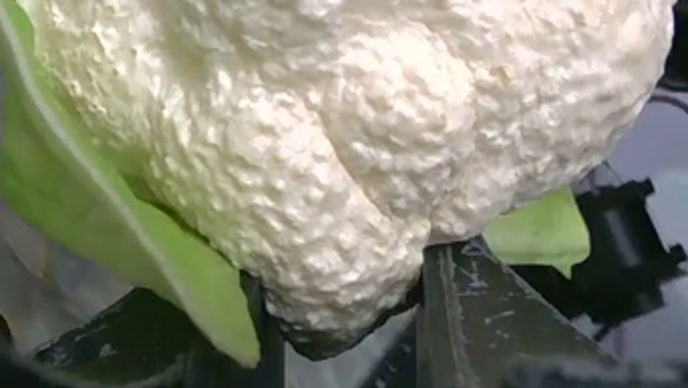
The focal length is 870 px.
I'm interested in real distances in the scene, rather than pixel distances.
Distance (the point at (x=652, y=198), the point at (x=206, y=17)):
0.53 metres
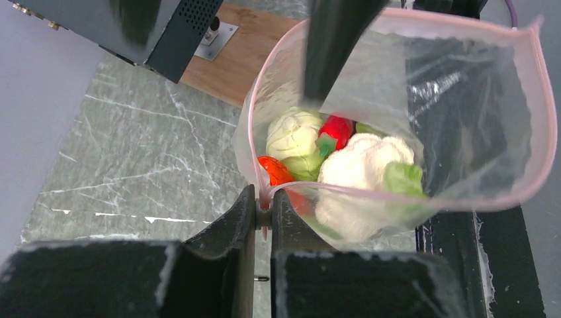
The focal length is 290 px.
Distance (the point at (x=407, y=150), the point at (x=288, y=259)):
0.24 metres
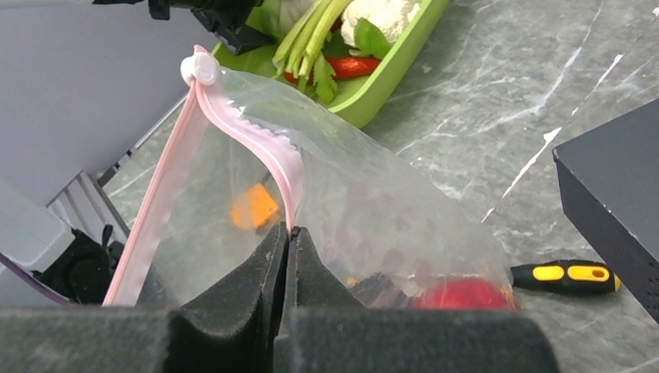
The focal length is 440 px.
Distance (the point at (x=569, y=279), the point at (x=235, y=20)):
0.47 metres
